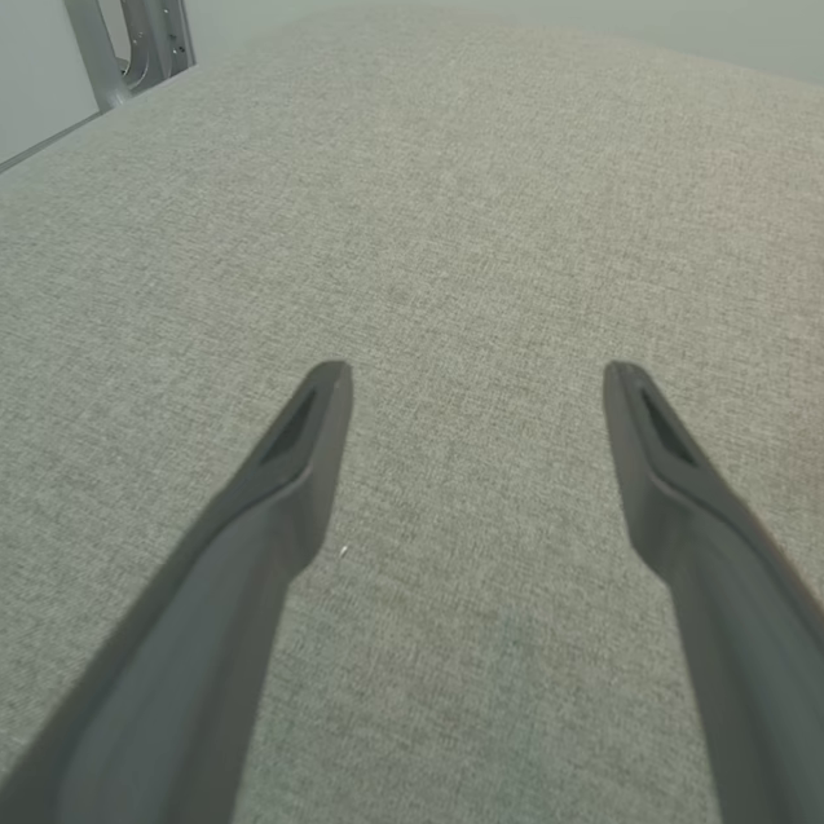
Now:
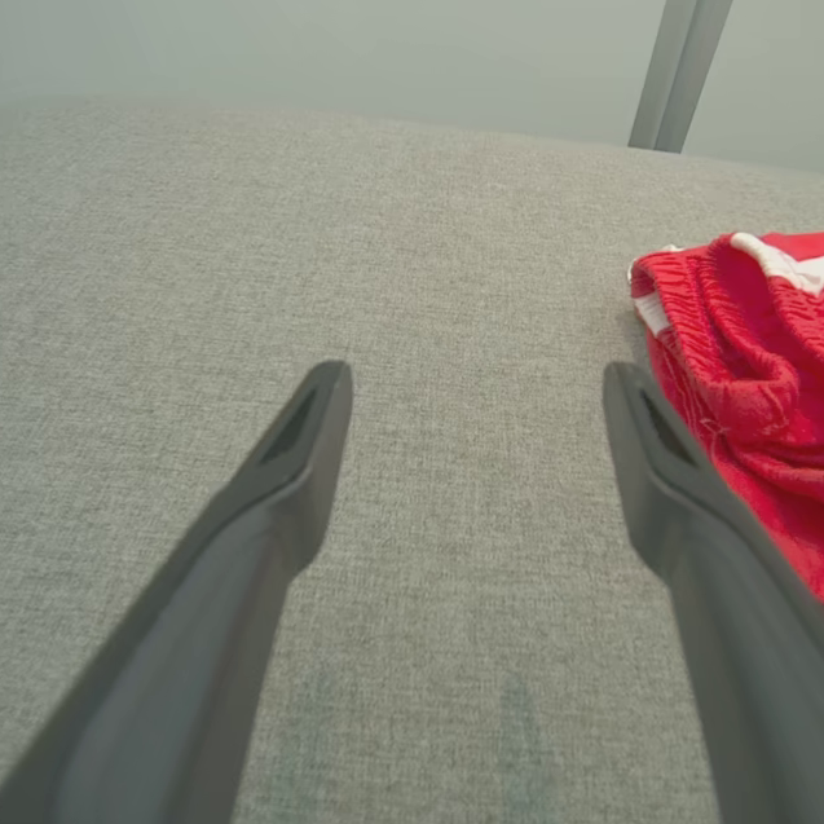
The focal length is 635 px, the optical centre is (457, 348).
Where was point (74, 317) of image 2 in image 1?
[490, 181]
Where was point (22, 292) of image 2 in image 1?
[442, 155]
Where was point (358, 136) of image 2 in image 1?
[704, 65]
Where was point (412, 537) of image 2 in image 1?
[821, 419]
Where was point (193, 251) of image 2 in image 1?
[579, 144]
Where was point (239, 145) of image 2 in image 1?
[595, 59]
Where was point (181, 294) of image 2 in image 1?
[577, 178]
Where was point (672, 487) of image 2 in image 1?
on the gripper
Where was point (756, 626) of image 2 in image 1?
on the gripper
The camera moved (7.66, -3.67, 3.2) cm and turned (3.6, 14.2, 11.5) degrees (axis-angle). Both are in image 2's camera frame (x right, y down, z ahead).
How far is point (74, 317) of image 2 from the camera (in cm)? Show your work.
Same point in image 1: (490, 181)
Lens distortion: small
Corrected for the turn = (490, 181) rotated by (-3.6, -14.2, -11.5) degrees = (302, 232)
Shift in x = 302 - 74 = 228 px
Pixels from centre = 302 - 457 = -155 px
Depth = (focal length * move right - pixels from centre * move ahead) / shift = (635 * 7.66 - (-155) * 3.2) / 228 = (4864.1 - (-496)) / 228 = 5360.1 / 228 = 23.5 cm
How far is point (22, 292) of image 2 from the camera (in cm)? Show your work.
Same point in image 1: (442, 155)
Lens distortion: small
Corrected for the turn = (442, 155) rotated by (-3.6, -14.2, -11.5) degrees = (247, 213)
Shift in x = 247 - 22 = 225 px
Pixels from centre = 247 - 457 = -210 px
Depth = (focal length * move right - pixels from centre * move ahead) / shift = (635 * 7.66 - (-210) * 3.2) / 225 = (4864.1 - (-672)) / 225 = 5536.1 / 225 = 24.6 cm
